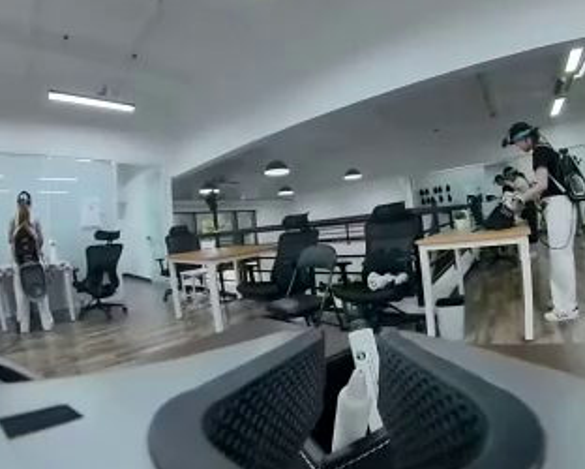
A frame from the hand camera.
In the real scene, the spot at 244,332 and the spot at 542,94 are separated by 5.70 m, point to point.
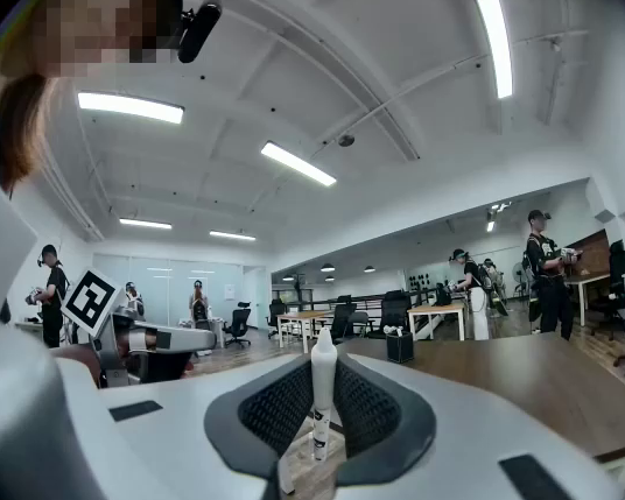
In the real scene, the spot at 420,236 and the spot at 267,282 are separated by 5.16 m, point to point.
